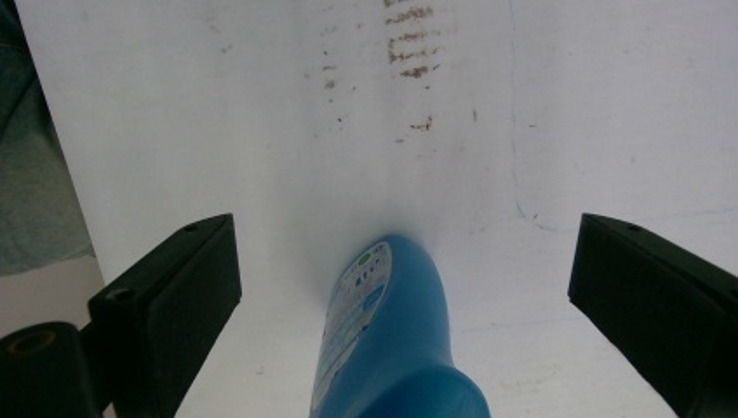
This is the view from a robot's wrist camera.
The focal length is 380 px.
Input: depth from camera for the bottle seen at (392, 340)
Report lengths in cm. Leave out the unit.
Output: 15.8
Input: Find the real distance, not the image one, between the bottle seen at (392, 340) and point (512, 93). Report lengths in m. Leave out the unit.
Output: 0.174
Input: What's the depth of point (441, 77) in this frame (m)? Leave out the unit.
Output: 0.239
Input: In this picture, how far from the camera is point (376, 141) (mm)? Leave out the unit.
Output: 250
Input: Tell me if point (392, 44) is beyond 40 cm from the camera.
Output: No.
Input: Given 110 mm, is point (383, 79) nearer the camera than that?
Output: No.
